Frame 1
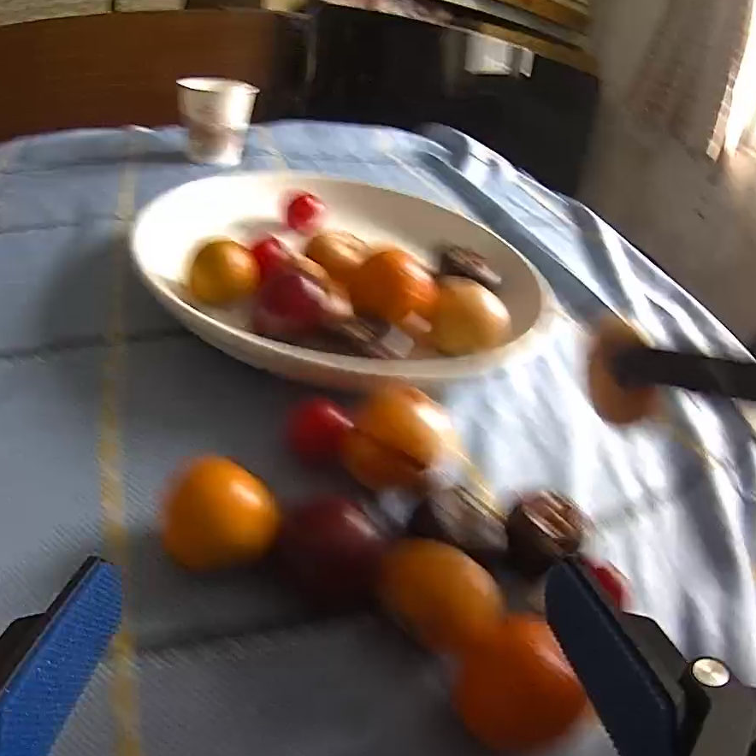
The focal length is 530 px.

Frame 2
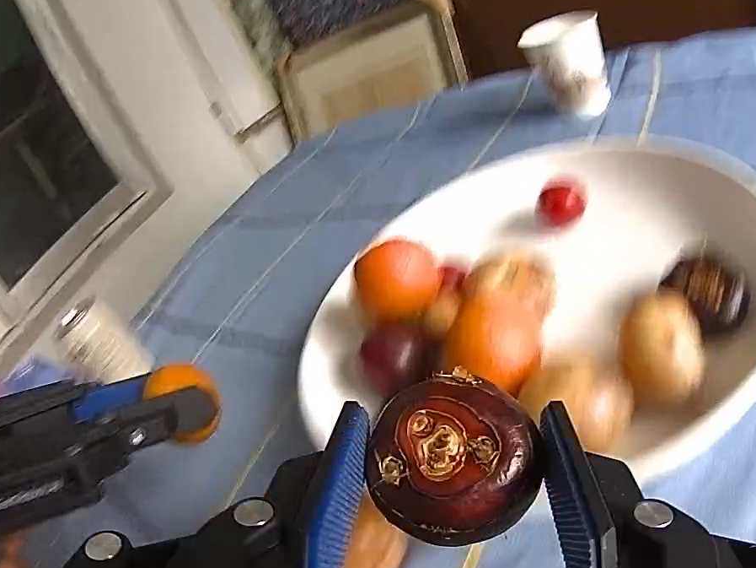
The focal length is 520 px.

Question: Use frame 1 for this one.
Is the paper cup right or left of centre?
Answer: Left

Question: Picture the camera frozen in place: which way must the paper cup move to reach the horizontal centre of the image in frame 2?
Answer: Left

